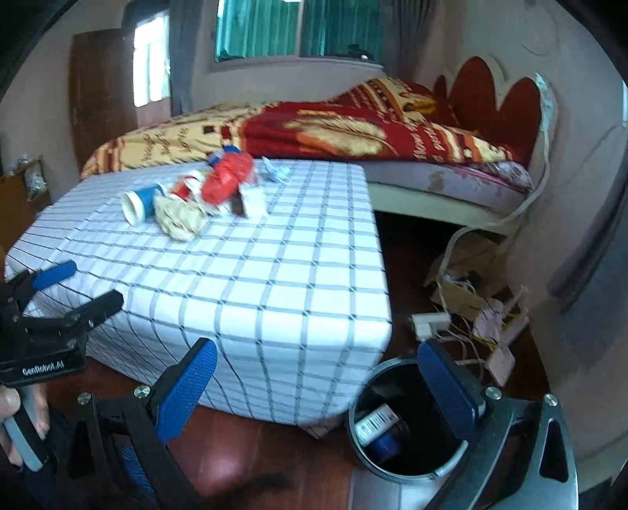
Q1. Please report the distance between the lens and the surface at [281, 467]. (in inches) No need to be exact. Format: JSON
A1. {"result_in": 17}

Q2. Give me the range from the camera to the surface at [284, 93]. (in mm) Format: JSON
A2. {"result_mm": 1637}

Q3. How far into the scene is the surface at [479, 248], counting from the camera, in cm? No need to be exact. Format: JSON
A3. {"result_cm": 85}

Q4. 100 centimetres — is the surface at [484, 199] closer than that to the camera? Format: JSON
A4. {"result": true}

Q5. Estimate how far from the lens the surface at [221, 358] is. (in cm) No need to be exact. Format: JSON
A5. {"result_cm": 26}

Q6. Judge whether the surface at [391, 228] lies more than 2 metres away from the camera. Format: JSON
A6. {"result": false}

